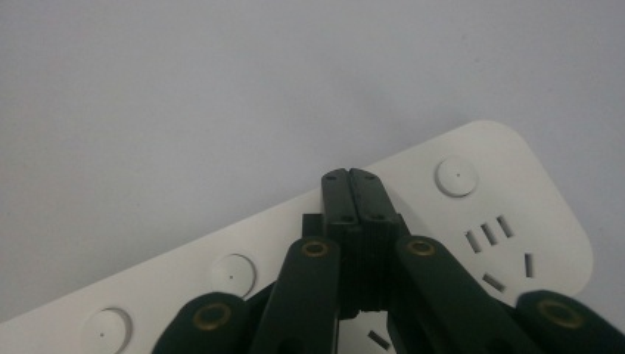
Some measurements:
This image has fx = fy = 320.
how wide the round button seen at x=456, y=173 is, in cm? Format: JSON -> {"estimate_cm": 1.4}
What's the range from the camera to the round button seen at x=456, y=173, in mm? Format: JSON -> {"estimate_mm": 112}
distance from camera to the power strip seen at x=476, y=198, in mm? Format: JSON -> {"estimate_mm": 110}
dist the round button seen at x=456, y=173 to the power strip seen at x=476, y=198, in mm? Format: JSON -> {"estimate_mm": 11}
